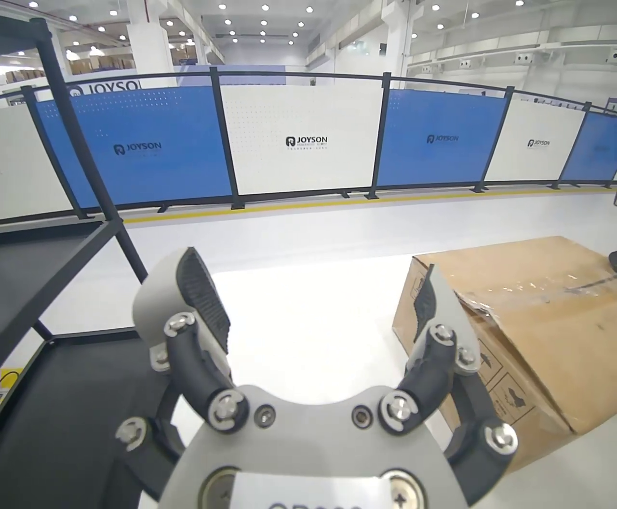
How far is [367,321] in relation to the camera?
437 millimetres

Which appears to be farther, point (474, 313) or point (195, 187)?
point (195, 187)

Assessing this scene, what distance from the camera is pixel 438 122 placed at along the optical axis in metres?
2.278

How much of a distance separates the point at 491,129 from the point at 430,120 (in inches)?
31.11

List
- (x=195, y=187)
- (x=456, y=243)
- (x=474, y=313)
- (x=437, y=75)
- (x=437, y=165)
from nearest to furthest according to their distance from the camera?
(x=474, y=313) < (x=456, y=243) < (x=195, y=187) < (x=437, y=165) < (x=437, y=75)

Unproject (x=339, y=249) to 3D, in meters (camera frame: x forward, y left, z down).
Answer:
(1.739, -0.192, -0.038)

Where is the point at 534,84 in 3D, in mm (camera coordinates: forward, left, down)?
(5305, -5710, -4417)

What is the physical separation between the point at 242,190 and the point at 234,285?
2.009 meters

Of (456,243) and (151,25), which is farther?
(151,25)

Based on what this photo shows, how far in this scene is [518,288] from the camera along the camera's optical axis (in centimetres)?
27.1

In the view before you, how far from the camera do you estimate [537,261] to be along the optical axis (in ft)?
1.035

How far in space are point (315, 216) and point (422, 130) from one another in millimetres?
1420

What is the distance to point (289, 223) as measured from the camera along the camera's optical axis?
6.808ft

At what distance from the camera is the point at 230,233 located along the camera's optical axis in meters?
1.938

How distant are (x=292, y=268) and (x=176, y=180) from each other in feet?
6.943

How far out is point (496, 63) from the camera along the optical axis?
560.9 cm

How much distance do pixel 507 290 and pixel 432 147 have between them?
104.83 inches

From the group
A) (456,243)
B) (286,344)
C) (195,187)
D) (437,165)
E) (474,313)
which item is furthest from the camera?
(437,165)

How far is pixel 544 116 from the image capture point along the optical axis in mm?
2399

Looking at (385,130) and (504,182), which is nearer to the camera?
(385,130)

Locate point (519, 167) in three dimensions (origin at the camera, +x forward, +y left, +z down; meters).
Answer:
(2.732, -2.564, -1.097)

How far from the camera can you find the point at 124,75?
1621 mm

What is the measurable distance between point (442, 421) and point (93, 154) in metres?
2.773
